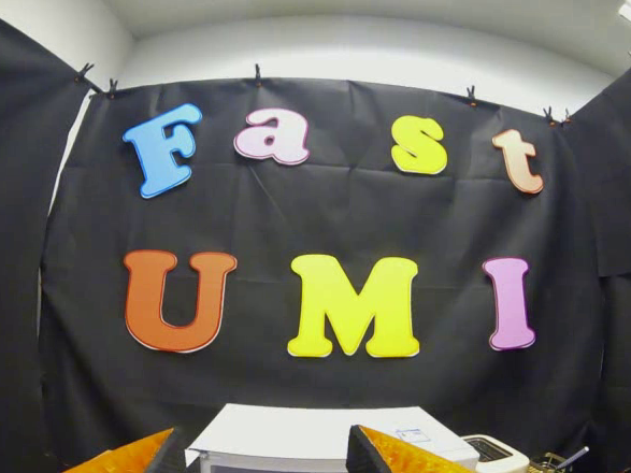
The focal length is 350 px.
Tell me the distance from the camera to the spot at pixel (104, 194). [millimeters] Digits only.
911
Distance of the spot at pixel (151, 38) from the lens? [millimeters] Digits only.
1731
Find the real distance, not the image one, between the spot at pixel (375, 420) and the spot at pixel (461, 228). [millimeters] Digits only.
676
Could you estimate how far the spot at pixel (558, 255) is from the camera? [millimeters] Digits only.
929
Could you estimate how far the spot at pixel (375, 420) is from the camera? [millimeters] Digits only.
515
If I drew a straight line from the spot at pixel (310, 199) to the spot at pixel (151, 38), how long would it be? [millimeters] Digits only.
1911
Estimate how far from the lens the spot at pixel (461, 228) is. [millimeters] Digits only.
958
